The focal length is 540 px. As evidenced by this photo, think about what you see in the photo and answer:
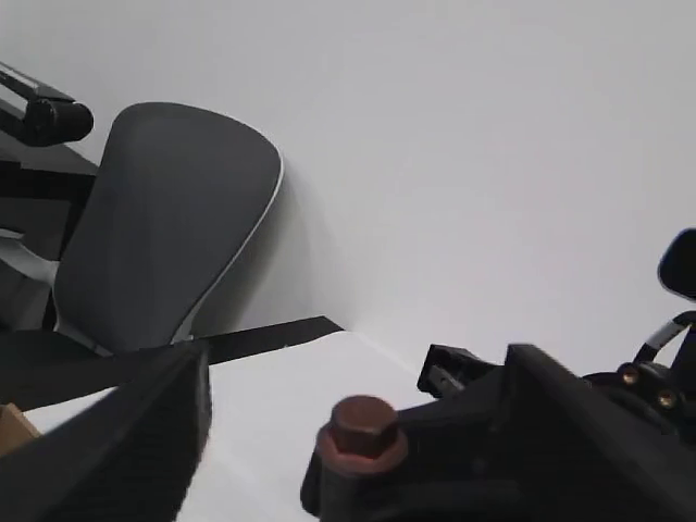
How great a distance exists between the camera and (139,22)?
1203 millimetres

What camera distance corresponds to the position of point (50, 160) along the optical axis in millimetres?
1283

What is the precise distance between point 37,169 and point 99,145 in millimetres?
164

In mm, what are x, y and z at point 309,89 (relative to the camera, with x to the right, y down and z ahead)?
(-70, -262, 950)

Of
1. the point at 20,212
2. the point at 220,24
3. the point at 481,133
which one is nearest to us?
the point at 481,133

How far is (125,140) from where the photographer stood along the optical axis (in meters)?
1.109

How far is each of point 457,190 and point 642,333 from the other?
0.306 m

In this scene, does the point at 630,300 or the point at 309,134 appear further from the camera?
the point at 309,134

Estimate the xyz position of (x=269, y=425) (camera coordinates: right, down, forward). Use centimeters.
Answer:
(-8.8, 20.7, 59.3)

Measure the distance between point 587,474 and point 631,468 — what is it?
0.038 ft

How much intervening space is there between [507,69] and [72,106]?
769 millimetres

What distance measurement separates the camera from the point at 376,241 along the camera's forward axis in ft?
2.904

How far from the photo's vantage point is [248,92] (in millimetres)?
1031

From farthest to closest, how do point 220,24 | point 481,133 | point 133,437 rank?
point 220,24 > point 481,133 > point 133,437

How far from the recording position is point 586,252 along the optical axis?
71.2cm

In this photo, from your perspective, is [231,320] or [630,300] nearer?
[630,300]

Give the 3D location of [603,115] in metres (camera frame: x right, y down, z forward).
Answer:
(0.327, -0.157, 0.697)

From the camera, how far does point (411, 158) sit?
0.845 meters

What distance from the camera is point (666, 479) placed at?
0.225ft

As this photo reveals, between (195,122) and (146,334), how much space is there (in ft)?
1.383

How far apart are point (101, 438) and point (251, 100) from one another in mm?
1004

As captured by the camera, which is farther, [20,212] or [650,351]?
[20,212]

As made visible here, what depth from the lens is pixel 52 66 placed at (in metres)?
1.409
